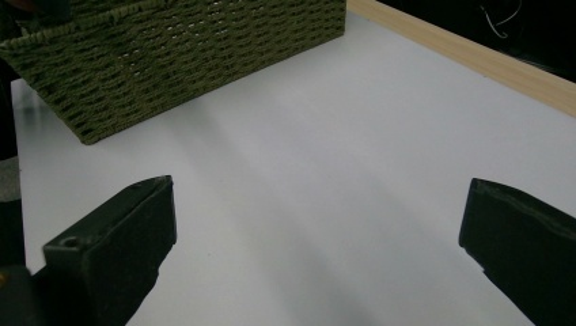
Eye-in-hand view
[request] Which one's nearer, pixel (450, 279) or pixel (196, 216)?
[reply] Pixel (450, 279).
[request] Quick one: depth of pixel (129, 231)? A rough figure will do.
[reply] 0.07 m.
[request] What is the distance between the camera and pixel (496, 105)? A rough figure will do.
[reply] 0.32 m.
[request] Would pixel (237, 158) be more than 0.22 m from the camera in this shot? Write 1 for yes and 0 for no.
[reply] 1
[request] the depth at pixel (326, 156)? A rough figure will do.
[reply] 0.29 m.
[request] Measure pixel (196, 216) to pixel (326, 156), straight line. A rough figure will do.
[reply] 0.14 m.
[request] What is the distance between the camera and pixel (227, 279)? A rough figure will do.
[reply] 0.23 m.
